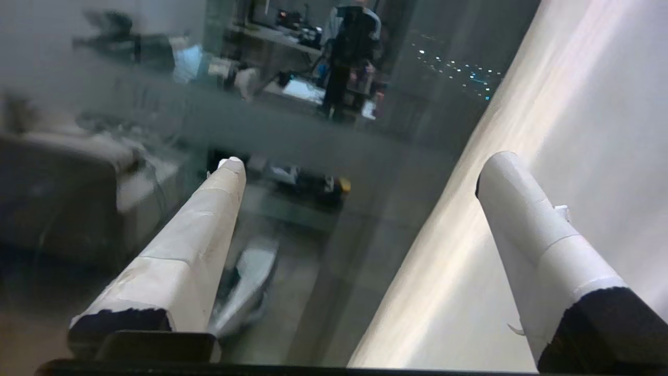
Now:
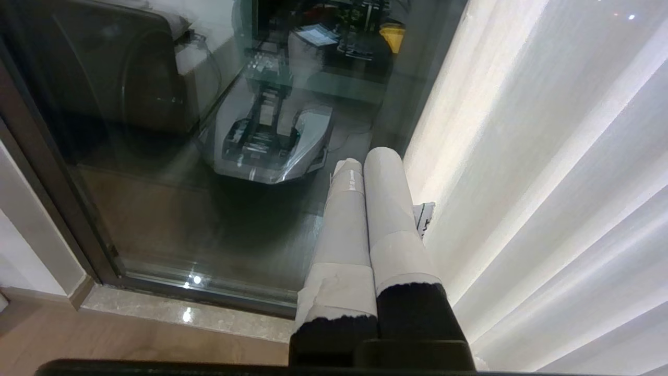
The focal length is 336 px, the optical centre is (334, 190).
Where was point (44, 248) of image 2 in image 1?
out of view
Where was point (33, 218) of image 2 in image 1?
out of view
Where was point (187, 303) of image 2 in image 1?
out of view
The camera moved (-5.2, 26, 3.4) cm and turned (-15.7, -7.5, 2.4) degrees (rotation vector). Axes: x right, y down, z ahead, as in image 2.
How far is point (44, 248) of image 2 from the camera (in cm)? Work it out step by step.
Same point in image 1: out of view, so can't triangulate
Estimated depth ~ 91.8 cm
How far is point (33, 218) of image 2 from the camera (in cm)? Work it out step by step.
Same point in image 1: out of view, so can't triangulate
Estimated depth ~ 86.3 cm
